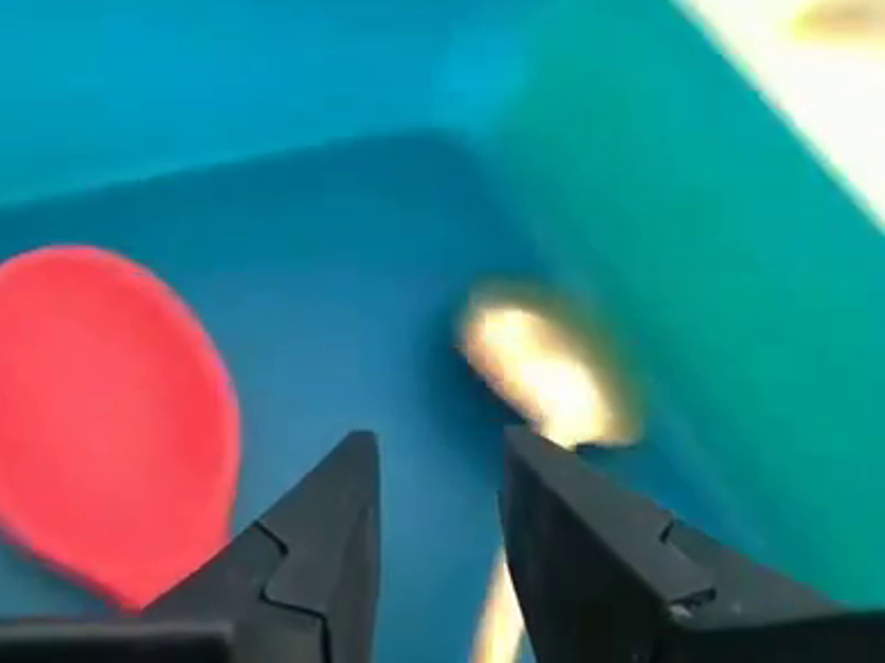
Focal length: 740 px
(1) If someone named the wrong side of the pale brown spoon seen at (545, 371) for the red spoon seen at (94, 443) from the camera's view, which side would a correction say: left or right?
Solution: left
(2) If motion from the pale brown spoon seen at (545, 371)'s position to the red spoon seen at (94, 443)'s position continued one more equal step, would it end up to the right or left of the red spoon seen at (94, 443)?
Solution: left
